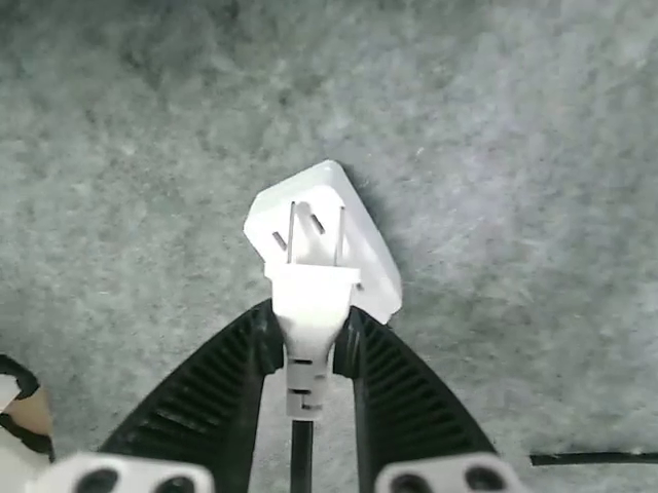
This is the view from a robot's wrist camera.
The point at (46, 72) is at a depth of 14 centimetres.
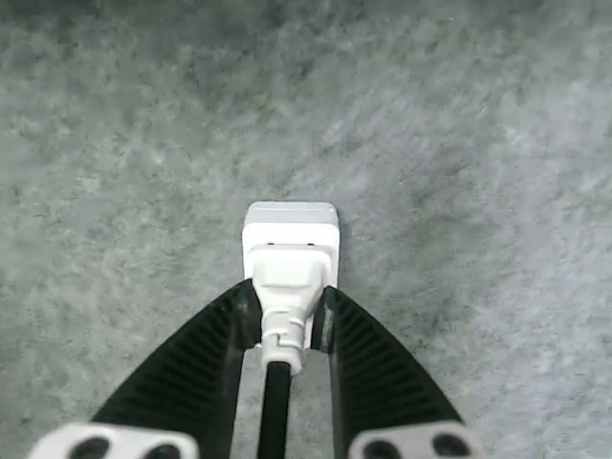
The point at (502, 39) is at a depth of 13 centimetres.
